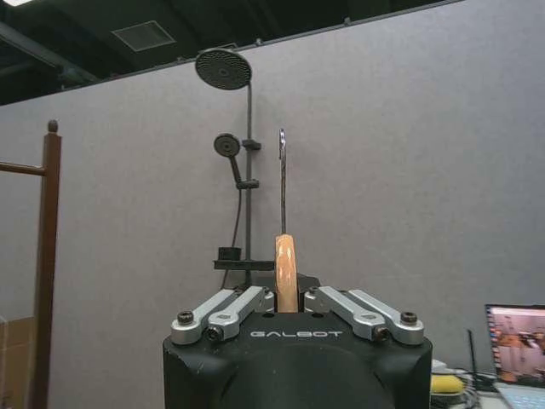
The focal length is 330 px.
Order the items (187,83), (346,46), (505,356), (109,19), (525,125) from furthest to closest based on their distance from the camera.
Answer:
(109,19) → (187,83) → (346,46) → (525,125) → (505,356)

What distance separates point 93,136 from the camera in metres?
1.993

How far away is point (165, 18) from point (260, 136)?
9.413ft

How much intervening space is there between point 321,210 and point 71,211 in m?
1.516

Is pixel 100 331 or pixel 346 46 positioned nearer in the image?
pixel 346 46

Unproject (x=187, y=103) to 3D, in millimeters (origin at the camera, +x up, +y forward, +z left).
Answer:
(548, 1773, 434)

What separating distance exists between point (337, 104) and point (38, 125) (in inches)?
76.74

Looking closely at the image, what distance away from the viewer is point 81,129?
2.034 m

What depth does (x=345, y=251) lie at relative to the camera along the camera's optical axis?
140.4 cm

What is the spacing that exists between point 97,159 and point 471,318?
2030 mm

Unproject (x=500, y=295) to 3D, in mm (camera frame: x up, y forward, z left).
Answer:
(-322, 1196, -836)

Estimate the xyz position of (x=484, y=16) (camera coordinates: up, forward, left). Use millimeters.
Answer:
(753, 1313, -855)

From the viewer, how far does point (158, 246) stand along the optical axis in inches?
68.28

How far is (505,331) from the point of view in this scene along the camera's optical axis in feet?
3.348

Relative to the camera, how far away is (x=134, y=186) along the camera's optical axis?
6.031 feet

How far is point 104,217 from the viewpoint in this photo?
1.891 metres

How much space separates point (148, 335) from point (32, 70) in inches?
188.89

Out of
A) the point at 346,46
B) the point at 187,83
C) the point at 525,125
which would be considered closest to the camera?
the point at 525,125

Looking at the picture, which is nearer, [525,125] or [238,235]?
[525,125]

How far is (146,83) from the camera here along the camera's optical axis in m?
1.895

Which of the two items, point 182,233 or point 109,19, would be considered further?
point 109,19

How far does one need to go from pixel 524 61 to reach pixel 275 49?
1027mm

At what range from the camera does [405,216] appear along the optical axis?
133.7 centimetres
